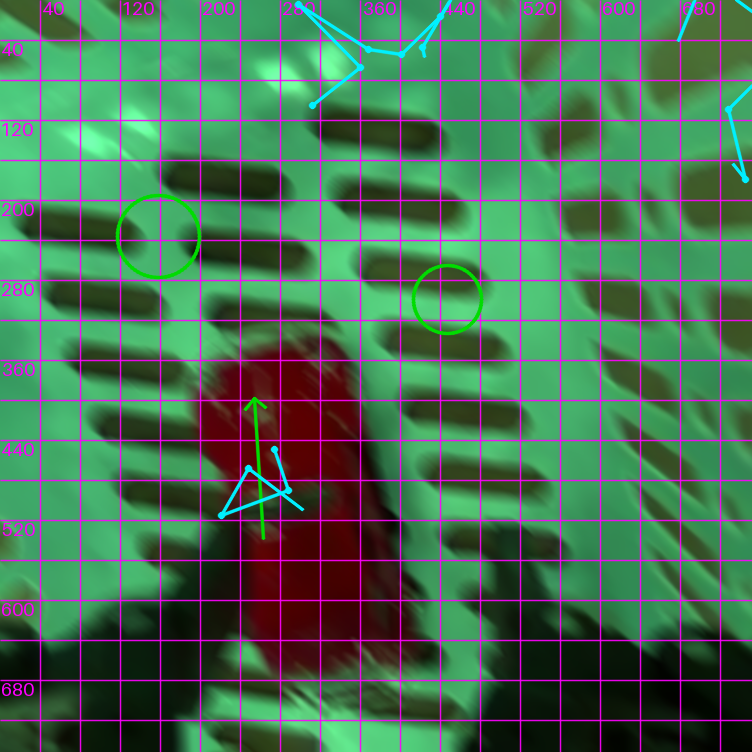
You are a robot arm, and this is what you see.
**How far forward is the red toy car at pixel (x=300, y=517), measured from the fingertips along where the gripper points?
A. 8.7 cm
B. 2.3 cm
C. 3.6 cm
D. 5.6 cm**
B.

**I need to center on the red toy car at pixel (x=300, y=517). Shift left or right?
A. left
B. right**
A.

